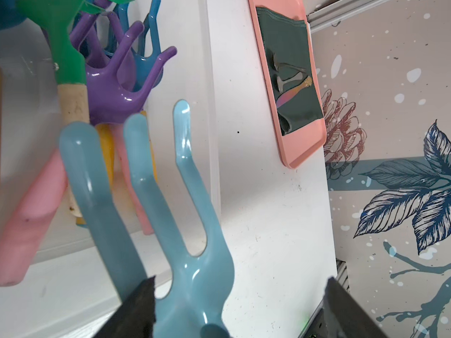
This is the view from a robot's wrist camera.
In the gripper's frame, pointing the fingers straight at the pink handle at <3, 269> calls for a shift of 15.5 centimetres left and 4.8 centimetres down.
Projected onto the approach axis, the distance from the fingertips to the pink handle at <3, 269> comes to 4.7 centimetres.
